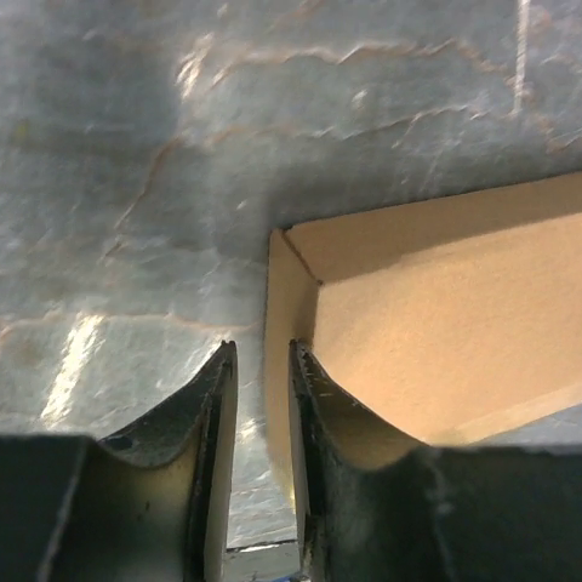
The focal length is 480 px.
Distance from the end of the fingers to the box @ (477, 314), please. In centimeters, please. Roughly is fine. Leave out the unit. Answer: 8
